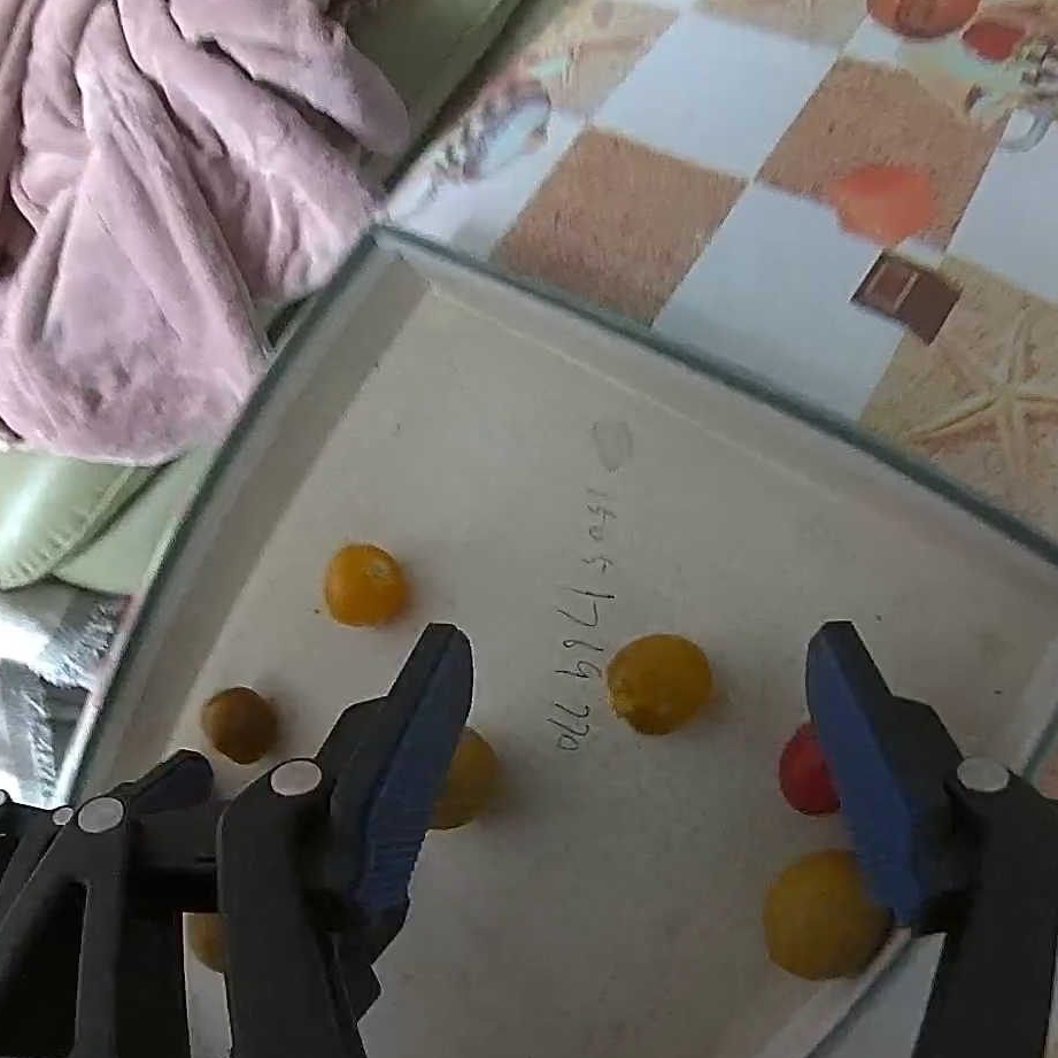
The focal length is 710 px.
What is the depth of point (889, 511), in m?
0.147
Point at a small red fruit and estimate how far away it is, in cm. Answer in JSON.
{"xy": [810, 793], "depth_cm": 12.5}
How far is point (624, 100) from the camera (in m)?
0.223
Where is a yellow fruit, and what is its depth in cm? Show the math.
Pixel: (656, 673)
Edge pixels: (615, 710), (702, 652)
Size in pixels = sqrt((702 - 615)**2 + (710 - 652)**2) = 105 px
Actual size ~ 2.2 cm
Depth = focal length * actual size / size in pixels = 710 * 2.2 / 105 = 14.9 cm
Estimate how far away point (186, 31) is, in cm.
34.6
